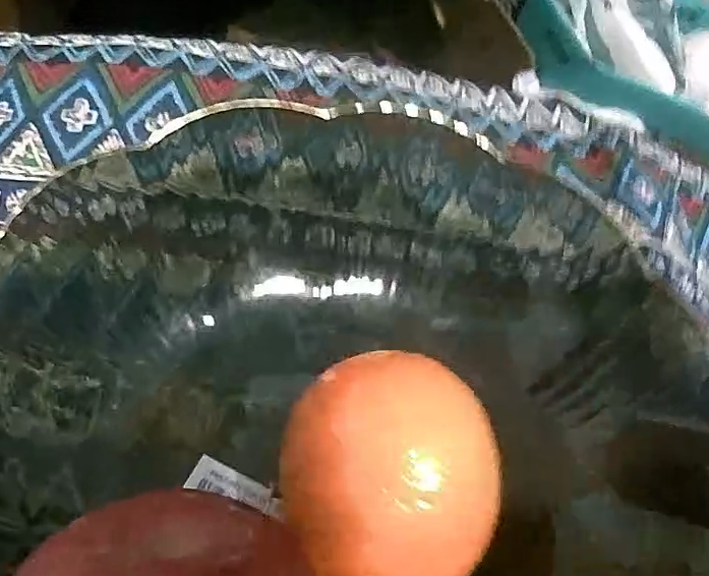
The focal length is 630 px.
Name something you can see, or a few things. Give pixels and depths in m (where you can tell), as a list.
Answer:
- dark glass bowl (101, 255)
- orange (390, 476): 0.134 m

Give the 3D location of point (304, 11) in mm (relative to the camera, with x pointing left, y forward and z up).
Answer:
(41, 750, 357)

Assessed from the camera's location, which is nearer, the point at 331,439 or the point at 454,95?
the point at 331,439

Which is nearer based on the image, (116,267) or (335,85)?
(116,267)

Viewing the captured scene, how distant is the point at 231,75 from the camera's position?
0.846 ft

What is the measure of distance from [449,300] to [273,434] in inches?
3.13

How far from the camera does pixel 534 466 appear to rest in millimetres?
200

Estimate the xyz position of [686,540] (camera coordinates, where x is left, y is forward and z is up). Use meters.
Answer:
(-0.118, 0.179, -0.074)

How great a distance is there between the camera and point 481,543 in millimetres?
145

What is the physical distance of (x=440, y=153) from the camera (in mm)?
212

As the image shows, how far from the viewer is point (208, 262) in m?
0.203

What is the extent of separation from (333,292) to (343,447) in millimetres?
89

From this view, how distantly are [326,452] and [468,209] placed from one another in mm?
112

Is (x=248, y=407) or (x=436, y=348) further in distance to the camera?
(x=436, y=348)

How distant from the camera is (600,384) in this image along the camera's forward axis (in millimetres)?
200

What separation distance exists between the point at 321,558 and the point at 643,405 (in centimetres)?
12.0

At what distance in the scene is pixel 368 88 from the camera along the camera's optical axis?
0.900 ft

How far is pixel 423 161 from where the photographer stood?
8.38 inches
